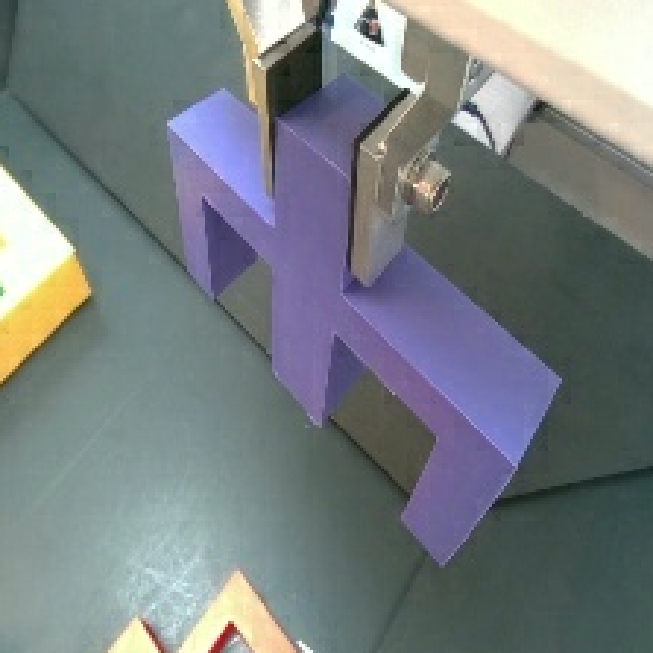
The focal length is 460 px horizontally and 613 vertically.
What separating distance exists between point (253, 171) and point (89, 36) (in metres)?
0.441

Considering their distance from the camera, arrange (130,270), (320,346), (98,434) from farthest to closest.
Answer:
(130,270), (98,434), (320,346)

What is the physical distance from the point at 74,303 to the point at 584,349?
1.430 ft

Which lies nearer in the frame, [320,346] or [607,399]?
[320,346]

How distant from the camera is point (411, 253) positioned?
160 millimetres

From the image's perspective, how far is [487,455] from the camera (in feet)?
0.434

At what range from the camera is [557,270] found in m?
0.325

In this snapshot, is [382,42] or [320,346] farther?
[382,42]

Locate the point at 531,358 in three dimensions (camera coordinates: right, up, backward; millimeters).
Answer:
(64, -7, -145)

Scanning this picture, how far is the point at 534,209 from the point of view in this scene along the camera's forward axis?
12.84 inches

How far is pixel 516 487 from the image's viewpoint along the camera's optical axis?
35.1cm

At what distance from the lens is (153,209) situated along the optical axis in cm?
47.0

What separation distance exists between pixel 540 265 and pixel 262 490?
0.252 meters

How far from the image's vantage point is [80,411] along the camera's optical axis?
15.59 inches

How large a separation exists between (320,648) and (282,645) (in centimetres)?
4.2

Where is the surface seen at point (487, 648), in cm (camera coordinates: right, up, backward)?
(10.2, -15.4, -29.8)

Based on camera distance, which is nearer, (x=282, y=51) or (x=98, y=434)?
(x=282, y=51)

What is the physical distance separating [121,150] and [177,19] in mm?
122

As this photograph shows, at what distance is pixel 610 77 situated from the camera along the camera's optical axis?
0.205 feet

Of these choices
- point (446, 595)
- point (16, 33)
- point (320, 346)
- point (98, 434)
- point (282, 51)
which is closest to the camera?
point (282, 51)

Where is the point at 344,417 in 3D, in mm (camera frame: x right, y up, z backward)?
(15, -59, -402)

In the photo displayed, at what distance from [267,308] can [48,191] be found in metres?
0.289

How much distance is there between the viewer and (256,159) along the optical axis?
175 mm
